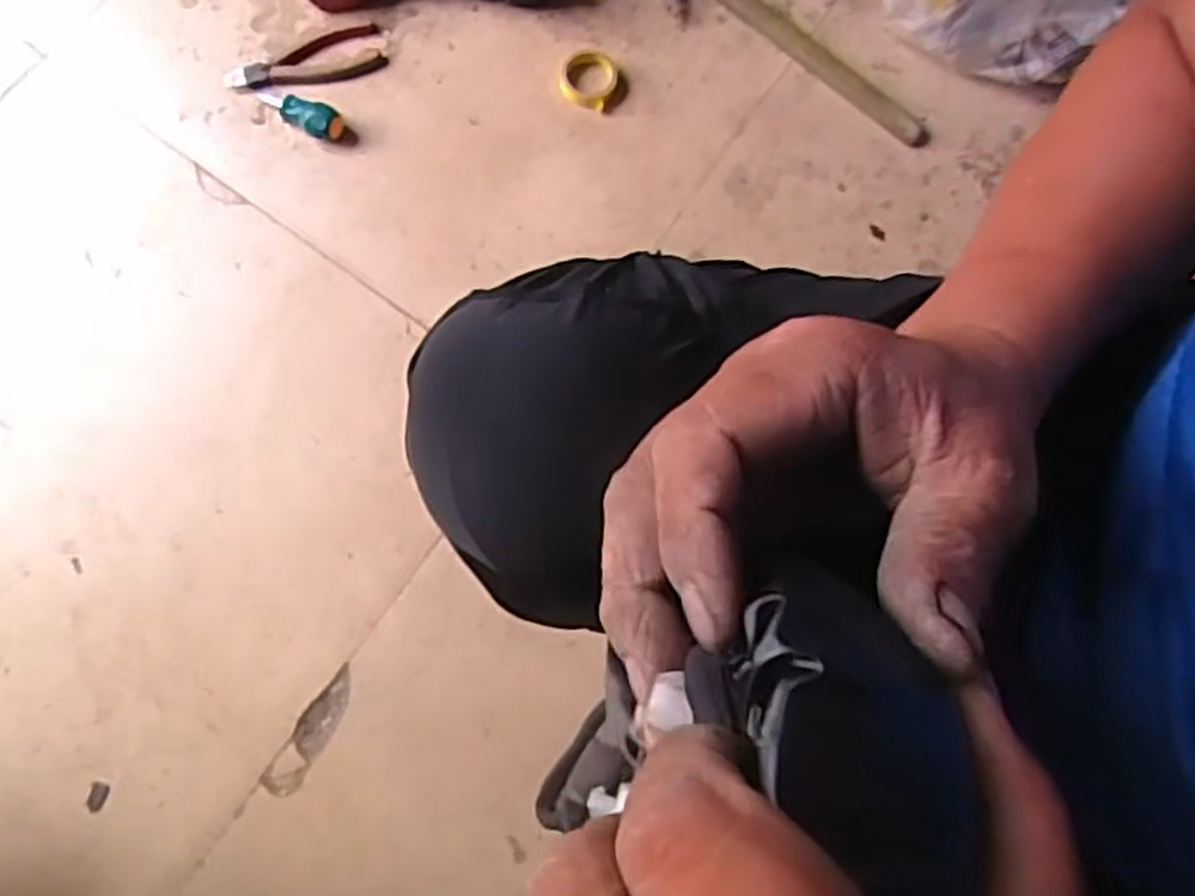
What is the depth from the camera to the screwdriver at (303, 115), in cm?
86.0
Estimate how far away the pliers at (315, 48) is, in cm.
88.1
